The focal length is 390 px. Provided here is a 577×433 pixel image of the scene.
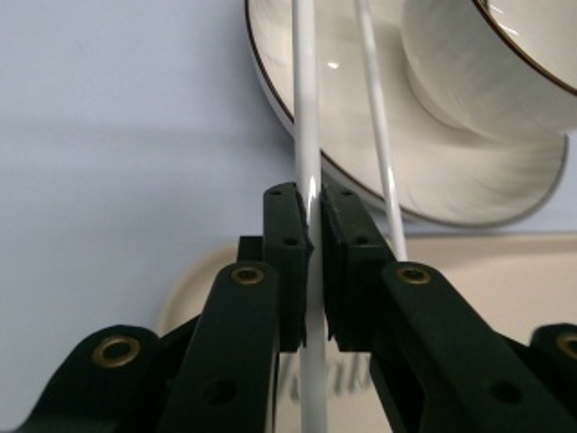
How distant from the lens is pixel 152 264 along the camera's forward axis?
14.3cm

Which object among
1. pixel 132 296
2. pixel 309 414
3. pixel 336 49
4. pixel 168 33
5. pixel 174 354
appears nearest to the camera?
pixel 174 354

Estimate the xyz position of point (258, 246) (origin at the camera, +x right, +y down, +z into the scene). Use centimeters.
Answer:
(-0.7, 0.7, 8.8)

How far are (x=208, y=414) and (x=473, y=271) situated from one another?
0.174 meters

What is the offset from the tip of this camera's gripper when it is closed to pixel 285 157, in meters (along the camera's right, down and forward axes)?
(-0.009, -0.029, 0.067)

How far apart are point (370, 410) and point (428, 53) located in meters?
0.147

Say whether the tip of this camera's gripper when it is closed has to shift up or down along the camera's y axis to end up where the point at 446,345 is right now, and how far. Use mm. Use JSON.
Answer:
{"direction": "down", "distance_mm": 17}

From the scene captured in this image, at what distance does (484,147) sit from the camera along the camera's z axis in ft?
0.709

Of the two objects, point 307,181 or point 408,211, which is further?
point 408,211

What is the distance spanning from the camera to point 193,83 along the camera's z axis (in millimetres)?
175

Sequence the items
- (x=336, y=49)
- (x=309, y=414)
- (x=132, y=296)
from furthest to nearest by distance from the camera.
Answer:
(x=336, y=49) > (x=132, y=296) > (x=309, y=414)

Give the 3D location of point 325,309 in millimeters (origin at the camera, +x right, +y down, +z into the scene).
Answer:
(9, 22, 95)

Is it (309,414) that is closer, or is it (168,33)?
(309,414)

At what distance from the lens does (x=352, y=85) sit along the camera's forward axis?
201 mm

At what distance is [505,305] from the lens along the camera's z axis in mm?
191

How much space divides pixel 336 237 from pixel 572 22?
21.0 centimetres

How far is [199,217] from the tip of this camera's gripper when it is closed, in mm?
61

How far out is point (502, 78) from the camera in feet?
0.485

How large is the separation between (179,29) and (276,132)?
67 mm

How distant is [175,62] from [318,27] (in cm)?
7.9

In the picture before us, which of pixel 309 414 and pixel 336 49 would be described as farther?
pixel 336 49

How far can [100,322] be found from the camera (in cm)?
13.1

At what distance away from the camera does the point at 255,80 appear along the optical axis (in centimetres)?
18.8

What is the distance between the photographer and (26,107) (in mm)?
146

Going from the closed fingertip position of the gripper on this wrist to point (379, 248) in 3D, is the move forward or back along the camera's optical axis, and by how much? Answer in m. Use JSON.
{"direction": "back", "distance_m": 0.031}

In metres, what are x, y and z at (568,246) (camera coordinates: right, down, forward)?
(0.152, 0.016, 0.213)
